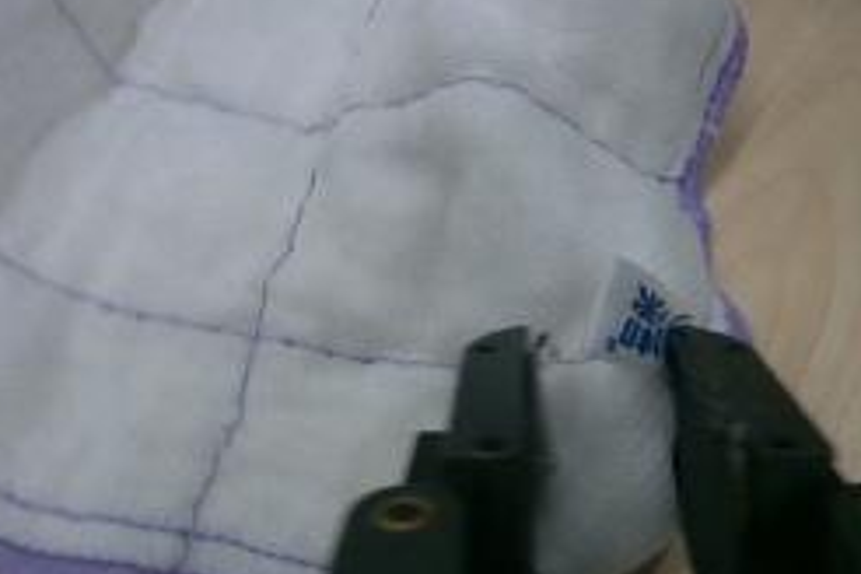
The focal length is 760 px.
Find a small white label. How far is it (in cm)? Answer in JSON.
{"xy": [638, 309], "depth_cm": 10.0}
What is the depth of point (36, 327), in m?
0.123
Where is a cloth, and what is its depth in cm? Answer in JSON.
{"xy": [225, 155], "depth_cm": 12.8}
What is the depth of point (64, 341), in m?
0.118
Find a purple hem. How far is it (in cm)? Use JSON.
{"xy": [694, 173], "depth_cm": 12.9}
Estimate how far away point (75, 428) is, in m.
0.109
